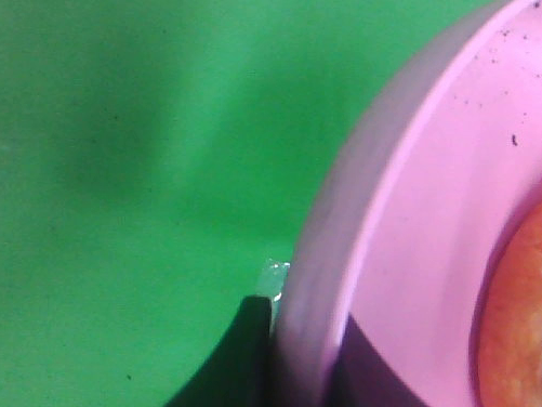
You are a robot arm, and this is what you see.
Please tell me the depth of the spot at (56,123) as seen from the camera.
Approx. 22.8 centimetres.
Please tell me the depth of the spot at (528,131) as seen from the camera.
Approx. 16.5 centimetres.
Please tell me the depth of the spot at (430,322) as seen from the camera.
Approx. 15.7 centimetres.
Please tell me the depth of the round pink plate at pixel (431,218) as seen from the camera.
Approx. 15.0 centimetres.
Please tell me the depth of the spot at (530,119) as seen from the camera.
Approx. 16.4 centimetres.
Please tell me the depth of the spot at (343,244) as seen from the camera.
Approx. 9.6 centimetres.
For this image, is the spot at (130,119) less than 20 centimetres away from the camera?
Nope.
